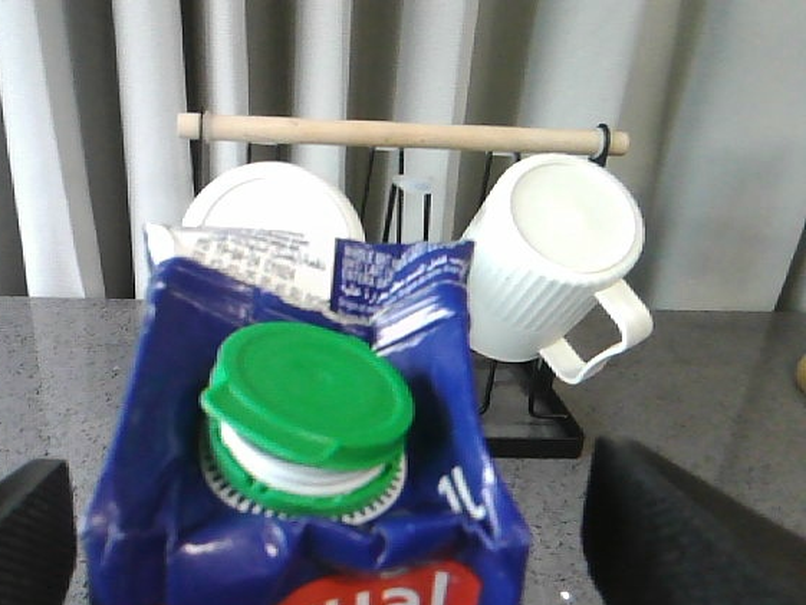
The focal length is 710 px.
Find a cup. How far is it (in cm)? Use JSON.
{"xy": [555, 233], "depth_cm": 33.6}
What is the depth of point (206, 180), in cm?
53.9
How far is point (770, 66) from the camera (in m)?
0.525
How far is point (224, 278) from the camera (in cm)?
12.5
